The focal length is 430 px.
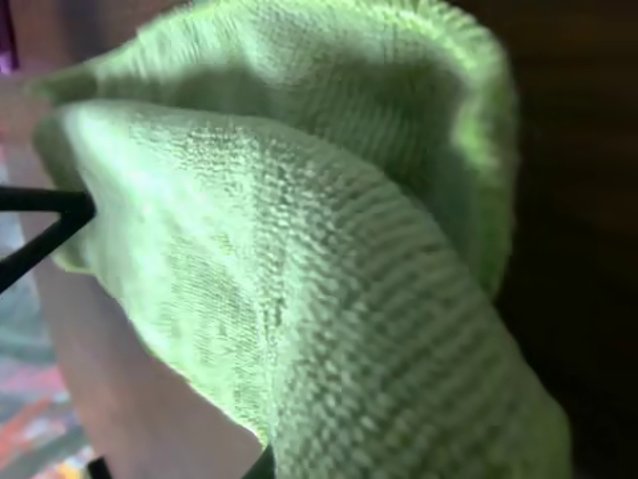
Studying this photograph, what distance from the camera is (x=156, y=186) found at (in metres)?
0.145

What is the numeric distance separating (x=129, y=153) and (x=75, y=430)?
53.29 inches

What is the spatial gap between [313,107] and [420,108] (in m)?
0.027

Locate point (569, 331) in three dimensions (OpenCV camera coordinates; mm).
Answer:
(38, 14, 64)

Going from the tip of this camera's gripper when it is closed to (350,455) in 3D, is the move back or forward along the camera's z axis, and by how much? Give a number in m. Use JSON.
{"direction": "back", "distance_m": 0.040}

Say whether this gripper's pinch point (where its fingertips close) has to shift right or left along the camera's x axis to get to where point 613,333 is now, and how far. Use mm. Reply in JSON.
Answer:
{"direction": "right", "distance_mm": 38}

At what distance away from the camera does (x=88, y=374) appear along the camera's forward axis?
52.3 cm

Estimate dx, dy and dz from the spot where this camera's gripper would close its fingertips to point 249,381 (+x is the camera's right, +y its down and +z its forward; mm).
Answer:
(-24, 7, 33)

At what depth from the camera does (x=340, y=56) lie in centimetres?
8.6

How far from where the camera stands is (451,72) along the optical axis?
0.068 metres

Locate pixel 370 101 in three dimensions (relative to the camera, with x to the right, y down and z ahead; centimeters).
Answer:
(1.0, -2.7, 8.4)

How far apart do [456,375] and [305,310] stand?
0.084 feet

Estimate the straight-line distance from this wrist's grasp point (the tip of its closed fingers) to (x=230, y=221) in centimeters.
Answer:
4.7

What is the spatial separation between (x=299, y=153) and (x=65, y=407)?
4.529ft

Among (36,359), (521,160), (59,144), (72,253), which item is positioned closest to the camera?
(521,160)

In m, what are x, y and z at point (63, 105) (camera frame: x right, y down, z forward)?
(-0.129, -0.067, 0.221)

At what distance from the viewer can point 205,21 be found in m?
0.120

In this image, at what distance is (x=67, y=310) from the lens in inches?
20.96

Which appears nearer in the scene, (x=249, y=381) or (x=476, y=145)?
(x=476, y=145)

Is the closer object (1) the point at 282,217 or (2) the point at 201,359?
(1) the point at 282,217

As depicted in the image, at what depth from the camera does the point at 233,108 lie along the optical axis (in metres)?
0.120

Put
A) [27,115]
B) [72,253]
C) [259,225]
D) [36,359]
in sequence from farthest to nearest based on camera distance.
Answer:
[36,359]
[27,115]
[72,253]
[259,225]

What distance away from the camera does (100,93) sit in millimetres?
196

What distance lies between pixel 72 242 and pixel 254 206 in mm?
208

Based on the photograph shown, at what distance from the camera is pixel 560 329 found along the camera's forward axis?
0.065 m

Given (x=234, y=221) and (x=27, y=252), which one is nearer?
(x=234, y=221)
